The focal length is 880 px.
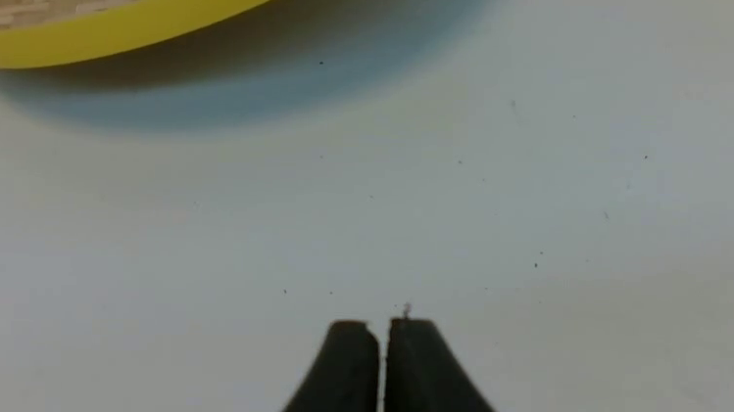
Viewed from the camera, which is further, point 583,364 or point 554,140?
point 554,140

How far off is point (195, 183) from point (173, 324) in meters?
0.067

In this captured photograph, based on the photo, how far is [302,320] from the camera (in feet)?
0.946

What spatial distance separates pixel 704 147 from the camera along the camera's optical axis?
1.091 ft

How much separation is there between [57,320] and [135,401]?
47 millimetres

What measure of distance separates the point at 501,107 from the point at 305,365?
0.463ft

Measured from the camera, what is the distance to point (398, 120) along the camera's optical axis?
1.169ft

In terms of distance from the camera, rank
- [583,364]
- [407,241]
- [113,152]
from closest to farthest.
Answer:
[583,364], [407,241], [113,152]

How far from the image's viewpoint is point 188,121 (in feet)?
1.199

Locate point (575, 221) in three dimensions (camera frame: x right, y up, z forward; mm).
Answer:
(73, -5, 310)

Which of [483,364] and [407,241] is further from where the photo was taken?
[407,241]

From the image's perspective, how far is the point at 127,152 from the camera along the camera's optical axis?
35.4cm

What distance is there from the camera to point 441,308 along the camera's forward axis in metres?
0.288

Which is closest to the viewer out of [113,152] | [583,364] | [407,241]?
[583,364]

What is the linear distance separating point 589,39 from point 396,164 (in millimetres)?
114

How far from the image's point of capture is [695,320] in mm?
278

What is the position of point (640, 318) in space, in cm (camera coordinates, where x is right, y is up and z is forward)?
(8.5, -3.5, 28.0)

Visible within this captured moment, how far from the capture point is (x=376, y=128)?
1.160 ft

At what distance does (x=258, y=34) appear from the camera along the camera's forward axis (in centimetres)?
40.8

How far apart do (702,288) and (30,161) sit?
25.6 centimetres

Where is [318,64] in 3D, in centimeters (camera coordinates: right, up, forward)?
(-2.2, 6.3, 38.8)

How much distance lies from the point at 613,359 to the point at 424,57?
0.168m

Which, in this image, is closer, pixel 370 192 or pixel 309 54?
pixel 370 192
